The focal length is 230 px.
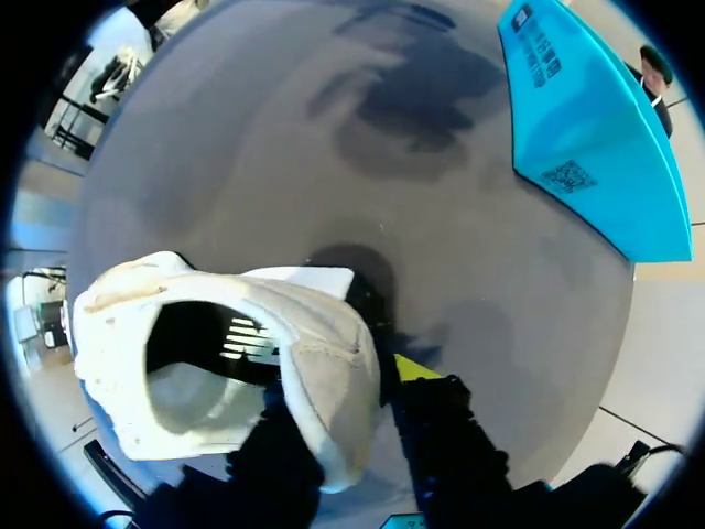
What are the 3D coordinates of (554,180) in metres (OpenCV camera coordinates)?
(0.165, -0.080, 0.144)

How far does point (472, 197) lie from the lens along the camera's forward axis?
0.164m

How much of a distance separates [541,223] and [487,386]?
157 mm

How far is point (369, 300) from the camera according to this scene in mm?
159

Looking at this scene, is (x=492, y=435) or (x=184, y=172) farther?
(x=492, y=435)

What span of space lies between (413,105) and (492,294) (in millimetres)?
173

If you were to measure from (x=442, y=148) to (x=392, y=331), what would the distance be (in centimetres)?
14.8

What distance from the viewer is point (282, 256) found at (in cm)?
15.5

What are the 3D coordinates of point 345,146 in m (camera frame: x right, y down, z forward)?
(-0.017, -0.095, 0.158)

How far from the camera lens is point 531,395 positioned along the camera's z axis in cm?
17.1

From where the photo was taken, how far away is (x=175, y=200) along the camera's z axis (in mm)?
148

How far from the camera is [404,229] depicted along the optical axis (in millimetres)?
161

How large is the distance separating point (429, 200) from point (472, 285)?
72mm

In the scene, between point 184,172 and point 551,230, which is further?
point 551,230

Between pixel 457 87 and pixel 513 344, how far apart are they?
25.0 cm

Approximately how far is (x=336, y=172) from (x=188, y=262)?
0.462 ft

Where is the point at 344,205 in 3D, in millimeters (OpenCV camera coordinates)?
(-17, -46, 158)

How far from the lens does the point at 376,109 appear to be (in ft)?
0.522

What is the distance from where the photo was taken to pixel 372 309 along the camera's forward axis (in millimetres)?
159

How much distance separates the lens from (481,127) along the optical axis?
0.542 feet
